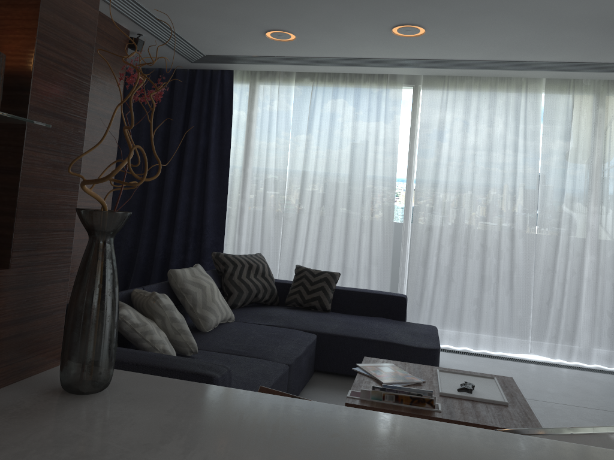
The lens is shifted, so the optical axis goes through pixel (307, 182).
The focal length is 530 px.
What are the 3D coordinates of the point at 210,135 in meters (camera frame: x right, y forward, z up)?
(-1.01, 5.52, 0.49)

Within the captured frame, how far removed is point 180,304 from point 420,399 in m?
1.89

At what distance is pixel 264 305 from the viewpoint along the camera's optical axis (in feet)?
14.9

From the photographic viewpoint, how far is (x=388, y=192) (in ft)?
17.1

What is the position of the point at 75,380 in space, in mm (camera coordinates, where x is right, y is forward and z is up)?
(-2430, 5554, -2071)

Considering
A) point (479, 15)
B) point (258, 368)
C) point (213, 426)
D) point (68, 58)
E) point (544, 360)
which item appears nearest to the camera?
point (213, 426)

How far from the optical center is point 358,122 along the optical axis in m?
5.30

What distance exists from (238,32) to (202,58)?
0.99m

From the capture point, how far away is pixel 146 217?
558 centimetres

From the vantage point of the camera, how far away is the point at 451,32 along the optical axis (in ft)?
12.8

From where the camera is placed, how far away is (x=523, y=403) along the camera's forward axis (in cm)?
243

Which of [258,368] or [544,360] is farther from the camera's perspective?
[544,360]

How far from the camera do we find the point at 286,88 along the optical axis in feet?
18.0

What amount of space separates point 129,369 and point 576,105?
448 centimetres

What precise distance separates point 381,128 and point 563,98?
5.54 ft

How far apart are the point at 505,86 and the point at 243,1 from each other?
8.84 ft

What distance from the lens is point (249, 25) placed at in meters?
4.13

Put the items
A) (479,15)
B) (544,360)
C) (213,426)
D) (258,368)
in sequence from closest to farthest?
1. (213,426)
2. (258,368)
3. (479,15)
4. (544,360)

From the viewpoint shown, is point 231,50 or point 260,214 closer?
point 231,50

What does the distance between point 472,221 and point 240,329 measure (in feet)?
8.30

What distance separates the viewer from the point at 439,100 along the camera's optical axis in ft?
16.8

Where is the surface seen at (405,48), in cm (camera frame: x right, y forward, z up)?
(81, 436, 111)

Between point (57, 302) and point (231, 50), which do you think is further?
point (231, 50)
